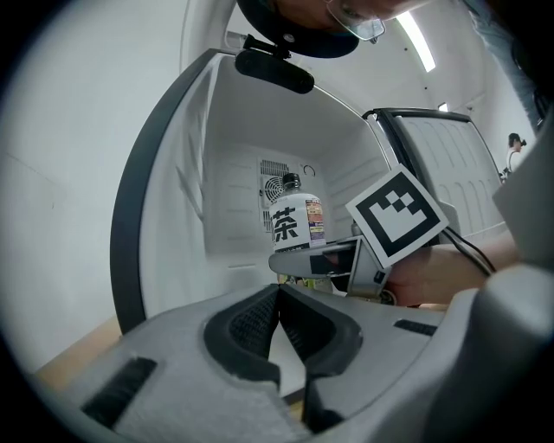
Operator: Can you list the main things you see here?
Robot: Open fridge, bottle, black-and-white marker, gripper, person
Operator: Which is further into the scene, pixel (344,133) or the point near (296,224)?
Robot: pixel (344,133)
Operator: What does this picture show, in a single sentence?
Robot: A gripper's wrist camera looks into an open, white fridge-like compartment with a labelled bottle inside, while a person leans in from above.
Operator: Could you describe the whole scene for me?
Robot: A wide, fisheye view looks past grey and black gripper jaws into an open white compartment that looks like a small fridge. A bottle with a white label and a large black character stands inside, and a square black-and-white marker is on a device near someone's hand. Part of a person wearing glasses shows at the top, and someone else is in the background at the right.
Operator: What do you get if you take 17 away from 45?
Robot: 28
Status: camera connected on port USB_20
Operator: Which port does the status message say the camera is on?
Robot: USB_20
